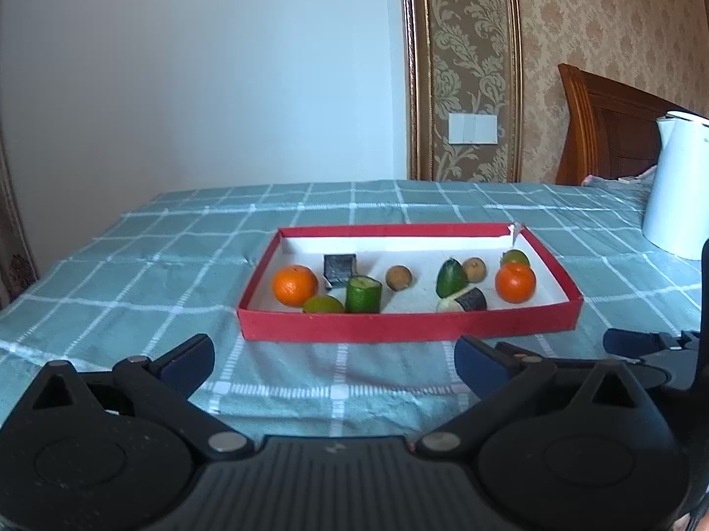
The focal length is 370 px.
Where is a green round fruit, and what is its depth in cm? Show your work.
Pixel: (326, 304)
Edge pixels: (303, 304), (342, 304)
Size in the image = 342 - 303 = 39 px
Actual size ≈ 3.3 cm
Depth = focal length × actual size / size in the image = 370 × 3.3 / 39 = 31.3 cm
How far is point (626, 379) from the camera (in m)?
0.07
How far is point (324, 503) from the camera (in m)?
0.04
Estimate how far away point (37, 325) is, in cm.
31.5
